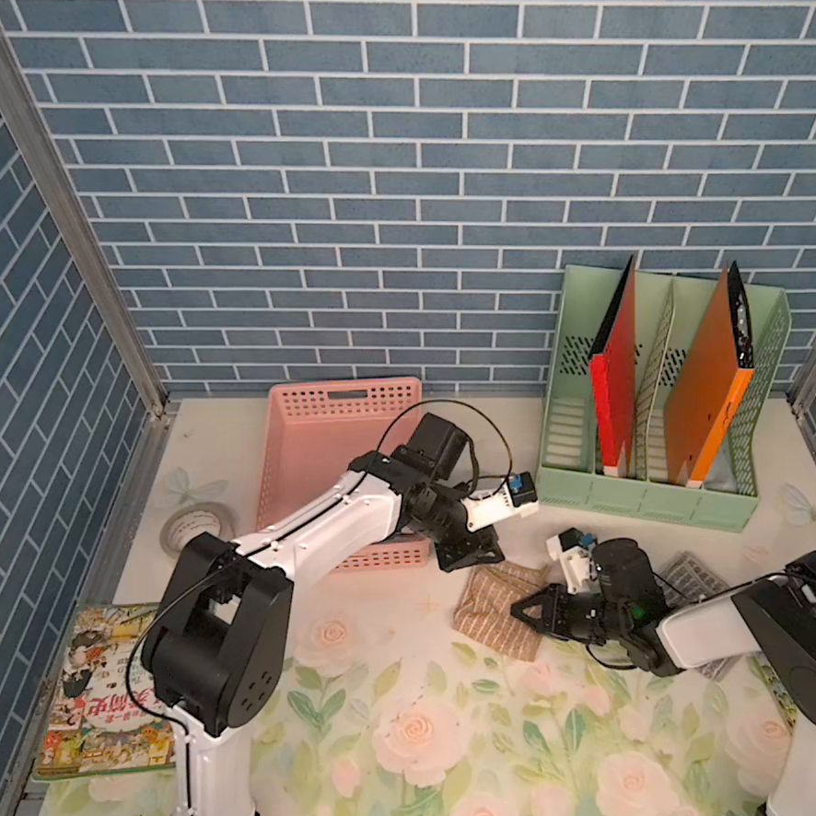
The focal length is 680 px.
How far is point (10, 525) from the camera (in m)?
0.859
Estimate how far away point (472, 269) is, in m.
1.061
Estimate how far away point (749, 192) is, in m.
0.969
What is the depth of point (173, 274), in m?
1.079
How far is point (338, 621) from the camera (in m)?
0.954
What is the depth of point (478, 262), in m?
1.057
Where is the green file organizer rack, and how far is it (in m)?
(669, 310), 1.051 m
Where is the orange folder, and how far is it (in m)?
(705, 392), 0.881 m
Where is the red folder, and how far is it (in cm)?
(612, 355), 88.8 cm
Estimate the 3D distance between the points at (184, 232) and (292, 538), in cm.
66.3
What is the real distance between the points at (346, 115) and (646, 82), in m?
0.383
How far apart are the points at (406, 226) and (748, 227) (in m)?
0.507
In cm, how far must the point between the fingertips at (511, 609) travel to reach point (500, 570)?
6.1
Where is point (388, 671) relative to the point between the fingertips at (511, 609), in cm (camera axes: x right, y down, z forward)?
-16.9, 7.3, -4.9
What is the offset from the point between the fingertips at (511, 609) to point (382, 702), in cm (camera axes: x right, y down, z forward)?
-17.4, 10.3, -7.6
